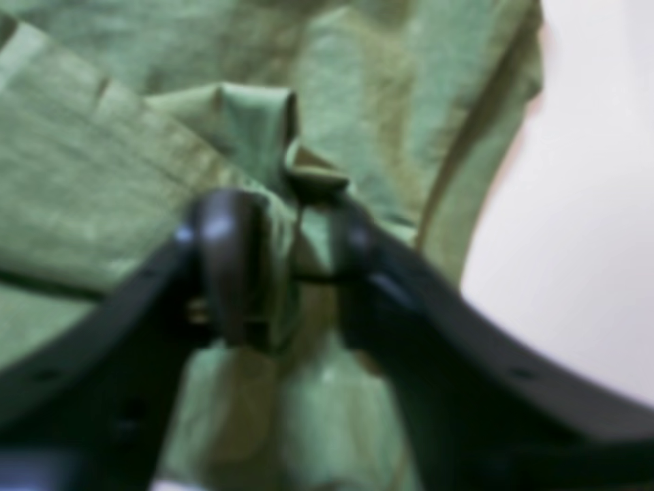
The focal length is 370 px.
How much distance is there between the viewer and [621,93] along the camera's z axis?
145mm

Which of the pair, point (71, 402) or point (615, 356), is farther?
point (615, 356)

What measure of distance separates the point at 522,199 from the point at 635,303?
0.190 ft

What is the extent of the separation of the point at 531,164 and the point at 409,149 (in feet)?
0.155

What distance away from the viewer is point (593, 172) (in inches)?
5.61

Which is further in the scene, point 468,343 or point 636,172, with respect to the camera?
point 636,172

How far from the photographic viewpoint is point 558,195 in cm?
14.0

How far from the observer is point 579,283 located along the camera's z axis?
0.465 ft

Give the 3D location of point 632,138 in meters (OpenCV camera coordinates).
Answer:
(0.109, -0.039, 0.146)

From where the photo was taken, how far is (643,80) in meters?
0.146

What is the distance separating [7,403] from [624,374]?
181mm

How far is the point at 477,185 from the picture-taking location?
12.8cm

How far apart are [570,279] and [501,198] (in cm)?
3.9

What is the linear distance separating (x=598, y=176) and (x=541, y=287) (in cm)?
4.5

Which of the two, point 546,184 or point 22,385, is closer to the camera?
point 22,385

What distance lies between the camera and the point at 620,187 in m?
0.145

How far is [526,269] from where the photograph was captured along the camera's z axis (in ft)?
0.453

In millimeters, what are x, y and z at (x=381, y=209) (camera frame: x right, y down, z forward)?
(16, -11, 117)

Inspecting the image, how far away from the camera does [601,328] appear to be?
14.3 centimetres

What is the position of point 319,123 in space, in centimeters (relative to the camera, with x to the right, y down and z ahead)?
(-0.3, -3.9, 12.0)
